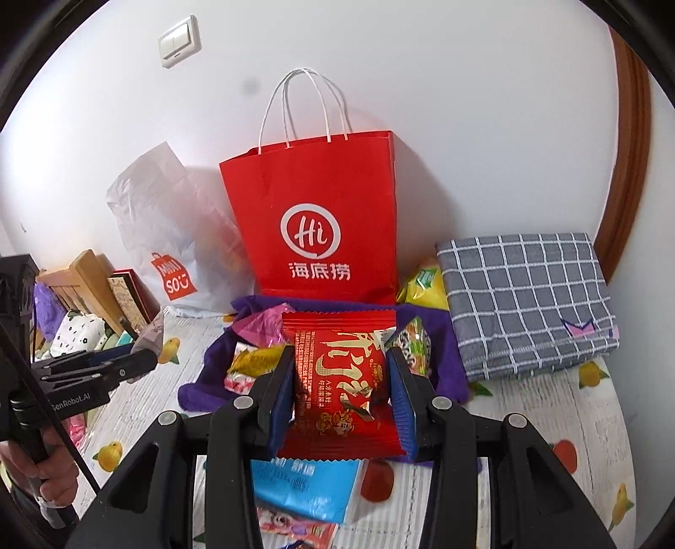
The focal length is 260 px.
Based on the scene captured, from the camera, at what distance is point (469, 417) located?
0.216 feet

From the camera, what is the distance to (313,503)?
0.168 meters

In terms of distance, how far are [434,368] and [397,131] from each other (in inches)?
13.47

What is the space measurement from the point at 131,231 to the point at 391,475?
0.506 meters

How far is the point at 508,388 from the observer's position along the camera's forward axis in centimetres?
28.1

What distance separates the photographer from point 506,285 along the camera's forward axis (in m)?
0.353

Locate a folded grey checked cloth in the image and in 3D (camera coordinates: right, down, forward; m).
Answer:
[523,295], at (0.286, 0.013, 0.340)

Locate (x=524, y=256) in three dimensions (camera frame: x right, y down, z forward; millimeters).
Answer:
(306, -53, 360)

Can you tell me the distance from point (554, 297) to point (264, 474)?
0.473 m

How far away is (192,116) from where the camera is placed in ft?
1.113

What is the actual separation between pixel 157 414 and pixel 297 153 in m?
0.431

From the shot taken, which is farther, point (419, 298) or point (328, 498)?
point (419, 298)

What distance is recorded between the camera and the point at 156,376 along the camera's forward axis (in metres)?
0.354

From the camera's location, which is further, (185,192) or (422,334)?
(185,192)

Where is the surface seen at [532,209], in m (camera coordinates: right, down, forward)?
(0.339, -0.140, 0.361)

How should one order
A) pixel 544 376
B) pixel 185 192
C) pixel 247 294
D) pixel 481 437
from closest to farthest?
pixel 481 437 < pixel 544 376 < pixel 185 192 < pixel 247 294

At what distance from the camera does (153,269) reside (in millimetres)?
405

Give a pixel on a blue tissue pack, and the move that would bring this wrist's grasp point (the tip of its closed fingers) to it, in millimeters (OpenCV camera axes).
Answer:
(308, 486), offset (-32, 140, 51)

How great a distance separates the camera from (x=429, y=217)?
41.6 cm
